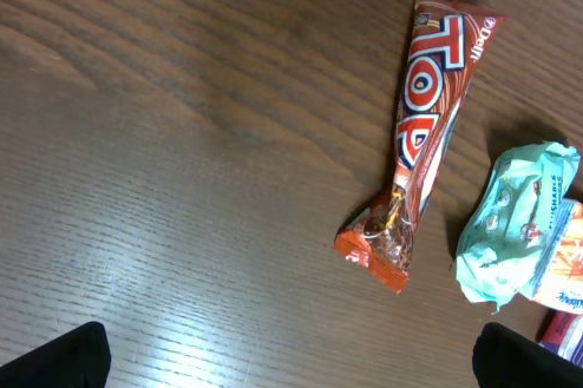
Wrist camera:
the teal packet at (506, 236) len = 11.3 cm
